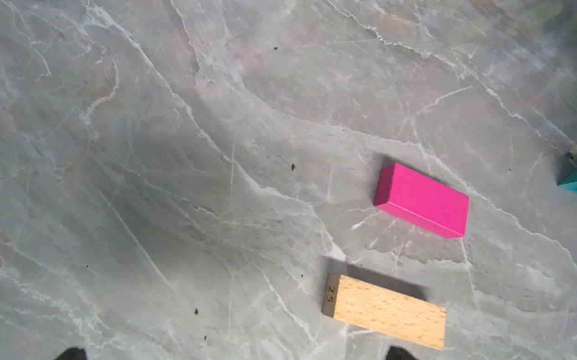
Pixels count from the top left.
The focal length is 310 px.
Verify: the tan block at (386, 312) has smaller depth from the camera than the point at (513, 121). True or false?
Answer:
True.
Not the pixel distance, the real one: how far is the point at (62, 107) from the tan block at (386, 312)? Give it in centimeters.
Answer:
About 22.7 cm.
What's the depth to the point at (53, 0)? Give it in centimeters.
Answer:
About 18.0 cm.
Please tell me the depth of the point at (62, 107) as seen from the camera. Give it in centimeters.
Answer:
About 16.7 cm.
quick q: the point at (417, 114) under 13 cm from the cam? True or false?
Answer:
False.
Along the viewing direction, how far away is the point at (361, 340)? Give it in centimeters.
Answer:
About 20.1 cm.
